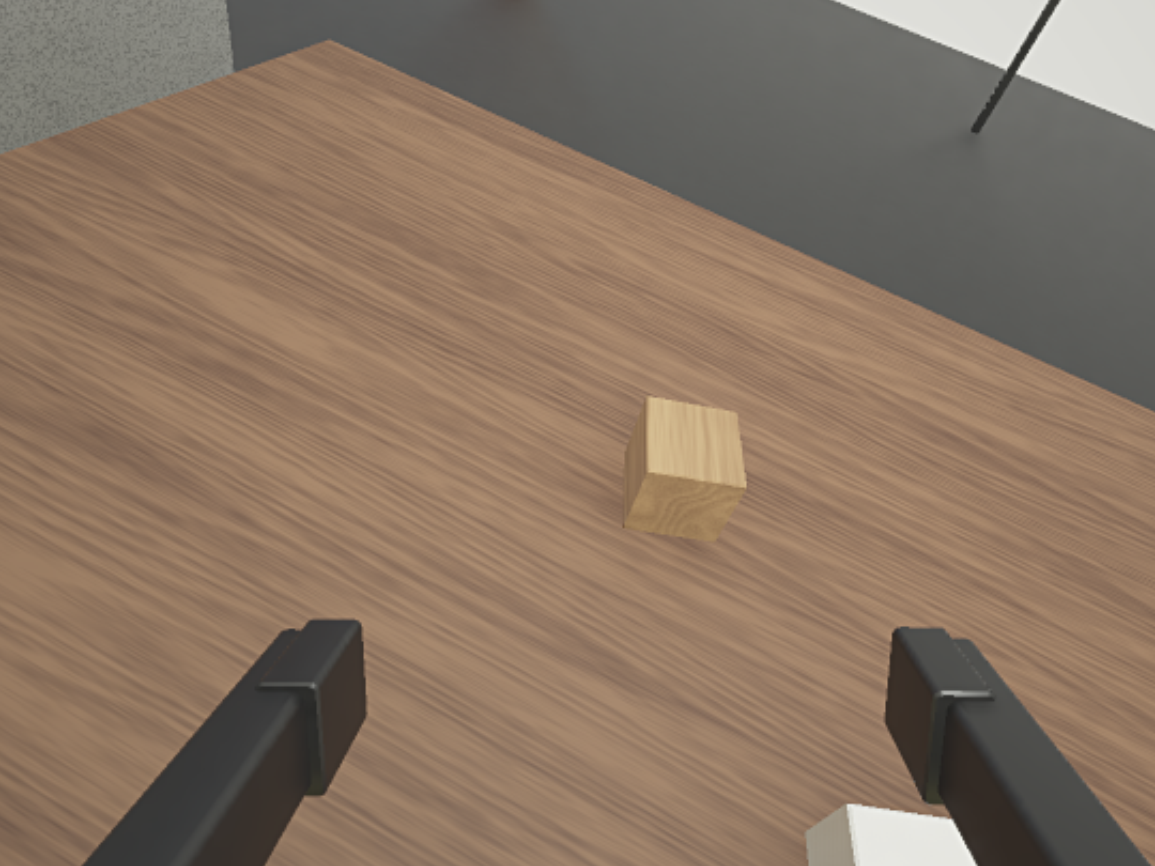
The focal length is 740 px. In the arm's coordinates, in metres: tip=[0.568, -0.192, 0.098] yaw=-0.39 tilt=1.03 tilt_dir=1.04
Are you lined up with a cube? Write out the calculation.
Cube: pixel (683, 469)
Spot straight below the gripper: (567, 776)
Gap right in the image ≈ 0.024 m
Gap up in the image ≈ 0.081 m
Image right, in the arm's axes = (cos(yaw), sin(yaw)) = (cos(-0.39), sin(-0.39)) = (0.925, -0.380)
Image up, in the arm's axes = (-sin(yaw), cos(yaw)) = (0.380, 0.925)
Move = gap right · image right + gap up · image up = 0.024 · (0.925, -0.380) + 0.081 · (0.380, 0.925) = (0.053, 0.066) m
Target = tip + move = (0.568, -0.192) + (0.053, 0.066) = (0.621, -0.126) m
Length of the move = √(0.053² + 0.066²) = 0.085 m
Lined up (within 0.02 m)? 0.085 ≥ 0.02, so no
